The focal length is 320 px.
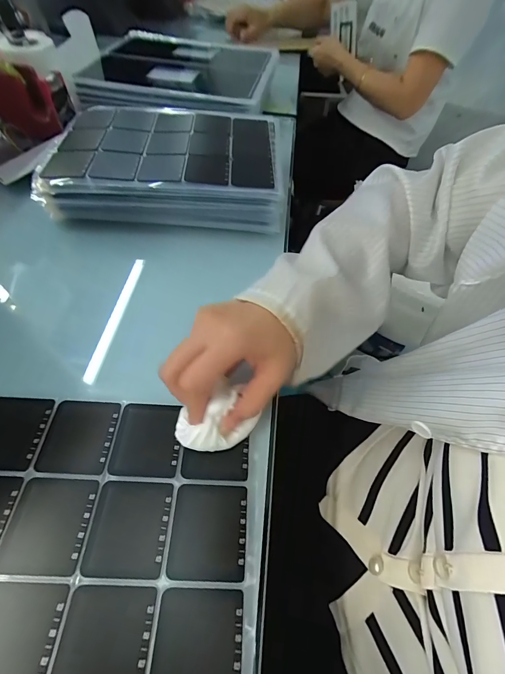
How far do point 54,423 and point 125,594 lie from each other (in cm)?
13.1

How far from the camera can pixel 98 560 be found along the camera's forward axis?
20.5 cm

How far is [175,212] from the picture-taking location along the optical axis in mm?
376

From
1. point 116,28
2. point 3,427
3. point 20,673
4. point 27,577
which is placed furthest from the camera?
point 116,28

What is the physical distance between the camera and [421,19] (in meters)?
0.664

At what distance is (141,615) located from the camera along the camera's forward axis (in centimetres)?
19.1

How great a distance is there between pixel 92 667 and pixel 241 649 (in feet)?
0.270

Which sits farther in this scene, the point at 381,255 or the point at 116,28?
the point at 116,28

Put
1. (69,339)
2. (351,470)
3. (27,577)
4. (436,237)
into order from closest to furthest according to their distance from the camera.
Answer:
(27,577) → (436,237) → (351,470) → (69,339)

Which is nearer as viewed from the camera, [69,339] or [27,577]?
[27,577]

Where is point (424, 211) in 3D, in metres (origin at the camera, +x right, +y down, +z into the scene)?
(0.161, -0.118, 0.304)

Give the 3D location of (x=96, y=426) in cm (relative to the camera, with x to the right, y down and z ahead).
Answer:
(-12.2, 7.0, 25.5)

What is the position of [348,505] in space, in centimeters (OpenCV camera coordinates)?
(9.5, 16.6, 32.0)

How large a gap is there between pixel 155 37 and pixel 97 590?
0.982 m

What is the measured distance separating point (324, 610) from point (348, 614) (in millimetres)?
119

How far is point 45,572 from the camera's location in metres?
0.201

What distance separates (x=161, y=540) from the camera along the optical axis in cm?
21.4

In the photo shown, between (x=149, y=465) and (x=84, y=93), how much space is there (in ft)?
2.035

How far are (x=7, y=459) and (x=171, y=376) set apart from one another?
0.136m

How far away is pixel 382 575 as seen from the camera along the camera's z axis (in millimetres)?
264

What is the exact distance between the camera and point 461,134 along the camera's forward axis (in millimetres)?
1272

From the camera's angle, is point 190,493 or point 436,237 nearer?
point 190,493

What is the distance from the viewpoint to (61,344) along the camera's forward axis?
0.550 m
